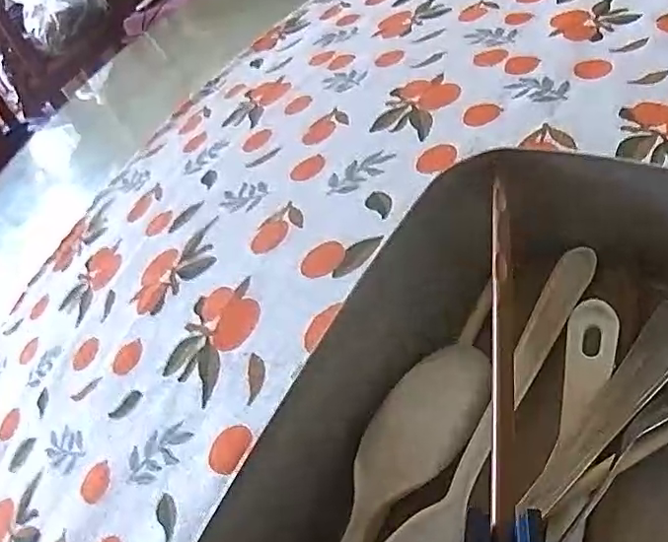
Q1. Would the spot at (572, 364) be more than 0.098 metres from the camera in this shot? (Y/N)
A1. Y

